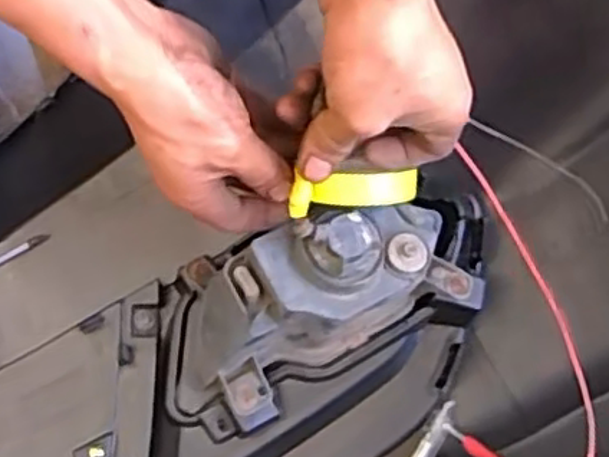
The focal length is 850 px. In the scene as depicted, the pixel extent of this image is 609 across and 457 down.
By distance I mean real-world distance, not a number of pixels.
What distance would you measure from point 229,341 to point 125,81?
0.181m

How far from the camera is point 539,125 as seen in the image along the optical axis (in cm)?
57.9

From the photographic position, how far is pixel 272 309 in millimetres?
502

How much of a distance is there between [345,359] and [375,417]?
0.047 meters

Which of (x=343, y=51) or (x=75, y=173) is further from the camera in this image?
(x=75, y=173)

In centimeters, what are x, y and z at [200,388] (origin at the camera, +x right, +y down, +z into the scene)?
(-7.0, 10.7, 56.4)

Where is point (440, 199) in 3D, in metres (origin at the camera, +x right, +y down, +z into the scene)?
(0.088, -0.019, 0.560)

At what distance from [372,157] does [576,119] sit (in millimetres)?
177

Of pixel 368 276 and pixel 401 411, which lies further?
pixel 401 411

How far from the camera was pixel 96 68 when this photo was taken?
15.34 inches

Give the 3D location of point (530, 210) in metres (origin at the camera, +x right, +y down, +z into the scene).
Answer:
(0.150, -0.012, 0.577)

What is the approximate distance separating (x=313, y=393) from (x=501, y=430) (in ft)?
0.411

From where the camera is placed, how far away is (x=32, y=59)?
76.9cm

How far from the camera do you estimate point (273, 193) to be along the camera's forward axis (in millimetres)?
480

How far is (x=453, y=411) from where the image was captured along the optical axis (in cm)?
57.0

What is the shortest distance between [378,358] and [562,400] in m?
0.117

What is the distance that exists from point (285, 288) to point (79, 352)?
196mm

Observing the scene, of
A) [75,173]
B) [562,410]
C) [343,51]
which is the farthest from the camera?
[75,173]

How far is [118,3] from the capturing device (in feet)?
1.284

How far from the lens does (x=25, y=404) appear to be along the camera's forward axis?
590 mm

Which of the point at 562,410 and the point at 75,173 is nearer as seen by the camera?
the point at 562,410

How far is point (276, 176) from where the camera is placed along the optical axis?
0.469m

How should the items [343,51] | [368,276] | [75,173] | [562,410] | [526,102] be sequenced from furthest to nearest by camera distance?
[75,173] > [526,102] > [562,410] > [368,276] > [343,51]
